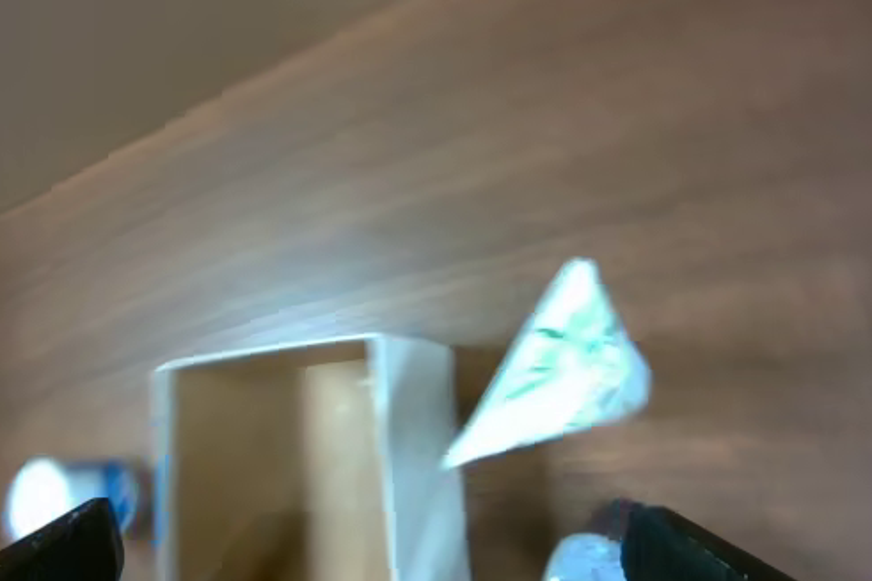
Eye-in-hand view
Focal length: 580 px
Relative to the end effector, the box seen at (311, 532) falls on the left.
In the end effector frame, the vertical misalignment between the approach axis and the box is 27.2 cm down.
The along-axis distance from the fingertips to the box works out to 27.1 cm.
